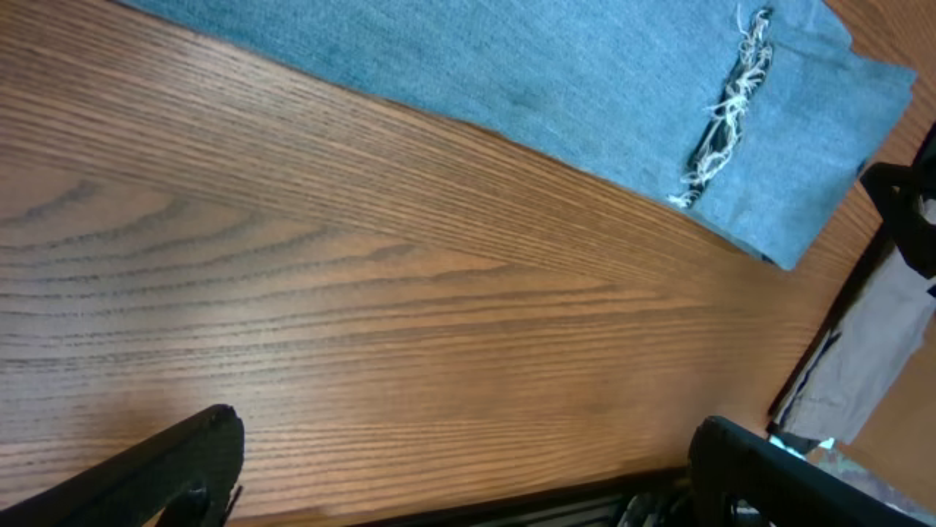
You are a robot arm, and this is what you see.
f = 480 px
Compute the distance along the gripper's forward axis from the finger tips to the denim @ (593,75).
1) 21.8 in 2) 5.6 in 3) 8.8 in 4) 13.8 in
3) 8.8 in
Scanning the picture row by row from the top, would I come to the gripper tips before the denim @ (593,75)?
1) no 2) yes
1) no
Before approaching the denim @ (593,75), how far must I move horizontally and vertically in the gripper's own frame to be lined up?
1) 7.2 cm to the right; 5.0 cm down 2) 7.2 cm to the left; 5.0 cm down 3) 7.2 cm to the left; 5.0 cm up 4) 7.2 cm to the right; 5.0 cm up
4) 7.2 cm to the right; 5.0 cm up
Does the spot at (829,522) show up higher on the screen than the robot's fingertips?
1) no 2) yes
1) no
